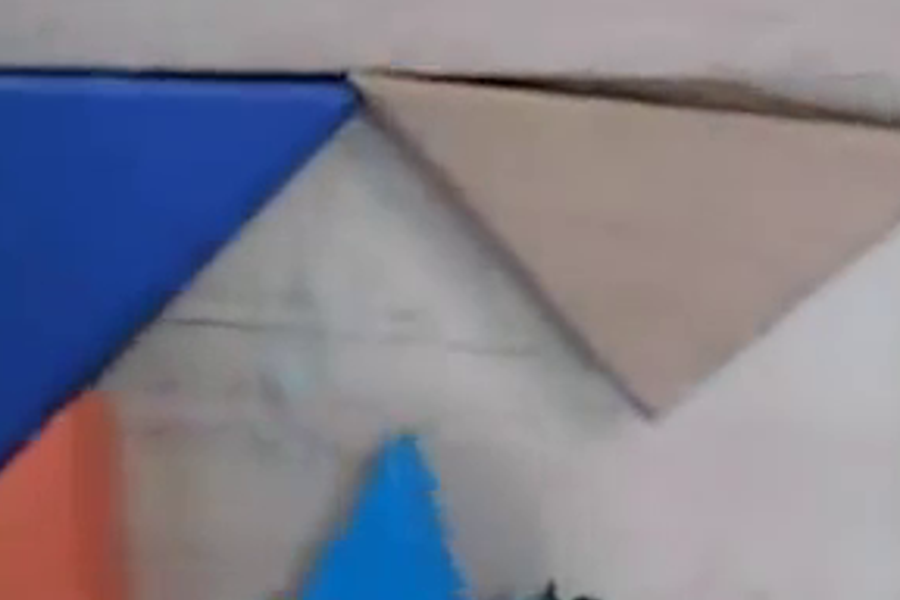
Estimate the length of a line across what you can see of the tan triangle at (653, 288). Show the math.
Physical span ≈ 2.3 cm
Edge pixels: (642, 406), (671, 105)
Span in pixels = sqrt((671 - 642)^2 + (406 - 105)^2) = 302 px
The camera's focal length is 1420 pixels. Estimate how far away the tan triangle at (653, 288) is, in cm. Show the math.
Distance = focal length * physical span / span in pixels = 1420 * 2.3 / 302 = 10.8 cm
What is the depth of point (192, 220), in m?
0.106
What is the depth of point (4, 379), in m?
0.109
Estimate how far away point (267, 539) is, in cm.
12.0
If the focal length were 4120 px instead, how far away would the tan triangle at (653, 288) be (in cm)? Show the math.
Distance = focal length * physical span / span in pixels = 4120 * 2.3 / 302 = 31.4 cm
